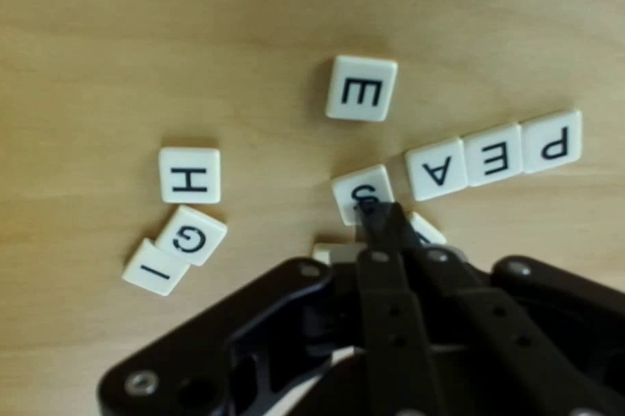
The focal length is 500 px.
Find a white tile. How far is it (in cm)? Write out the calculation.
Position in the image: (363, 76)
Edge pixels: (329, 85), (392, 92)
Size in the image = sqrt((392 - 329)**2 + (92 - 85)**2) = 63 px
Physical size ~ 1.9 cm
Distance = focal length * physical size / size in the image = 500 * 1.9 / 63 = 15.1 cm
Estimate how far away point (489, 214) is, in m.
0.182
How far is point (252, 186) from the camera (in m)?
0.168
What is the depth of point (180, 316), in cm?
19.7
